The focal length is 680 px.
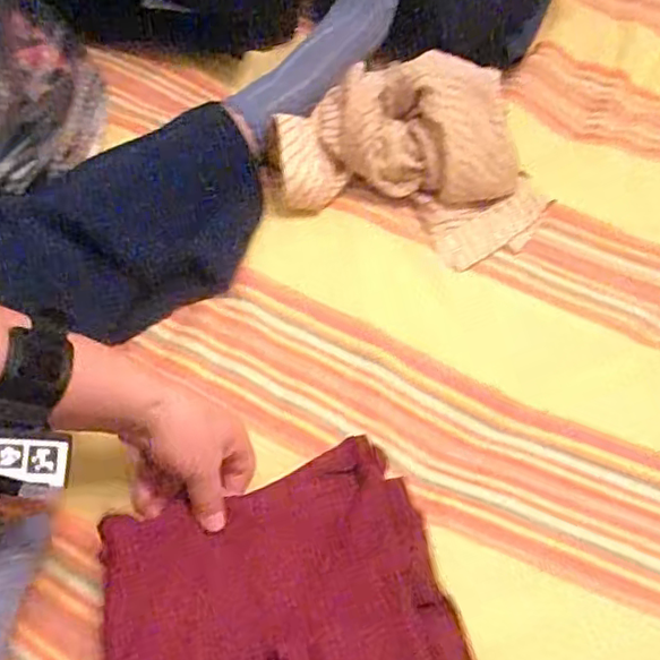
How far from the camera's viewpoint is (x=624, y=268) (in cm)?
63.1

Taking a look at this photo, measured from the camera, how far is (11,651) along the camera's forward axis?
453 mm

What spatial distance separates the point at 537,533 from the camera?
507 millimetres

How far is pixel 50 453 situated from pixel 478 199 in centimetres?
43.9

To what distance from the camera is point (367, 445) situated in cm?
50.3

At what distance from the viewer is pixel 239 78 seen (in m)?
0.731

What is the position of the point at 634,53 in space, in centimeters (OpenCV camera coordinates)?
(36.5, -33.1, 79.4)

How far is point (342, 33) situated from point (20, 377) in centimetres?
47.4

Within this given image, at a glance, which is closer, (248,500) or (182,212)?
(248,500)

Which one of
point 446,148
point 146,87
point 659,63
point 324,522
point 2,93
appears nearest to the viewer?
point 324,522

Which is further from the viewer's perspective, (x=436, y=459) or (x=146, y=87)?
(x=146, y=87)

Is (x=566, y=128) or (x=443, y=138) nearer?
(x=443, y=138)

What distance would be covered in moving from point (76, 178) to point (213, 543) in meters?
0.312

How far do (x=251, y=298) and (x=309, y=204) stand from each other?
0.355ft

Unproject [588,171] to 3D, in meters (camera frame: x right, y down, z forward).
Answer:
(0.269, -0.165, 0.697)

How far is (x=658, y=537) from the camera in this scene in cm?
51.1

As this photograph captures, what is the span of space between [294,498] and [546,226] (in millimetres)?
354

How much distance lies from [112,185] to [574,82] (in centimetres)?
52.0

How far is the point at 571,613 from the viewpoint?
1.583ft

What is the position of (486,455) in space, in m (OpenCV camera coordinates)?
(0.123, 0.099, 0.535)

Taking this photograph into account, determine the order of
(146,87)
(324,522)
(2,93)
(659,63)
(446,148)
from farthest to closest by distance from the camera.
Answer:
(659,63), (146,87), (446,148), (2,93), (324,522)

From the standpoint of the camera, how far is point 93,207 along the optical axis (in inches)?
21.28

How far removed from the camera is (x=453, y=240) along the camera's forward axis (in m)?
0.630
